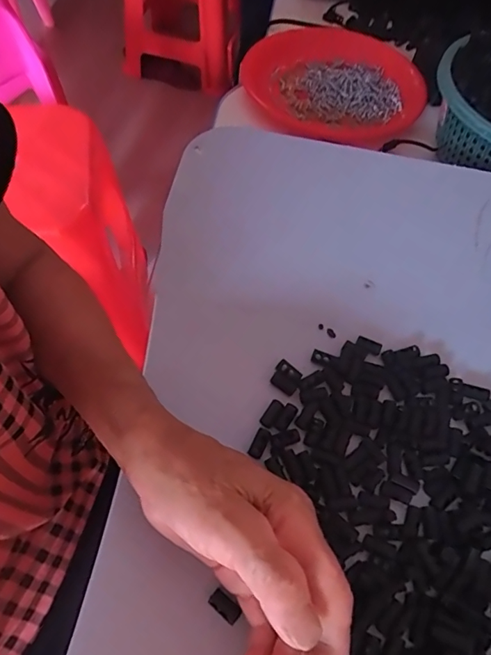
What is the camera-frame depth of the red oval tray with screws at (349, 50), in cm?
63.3
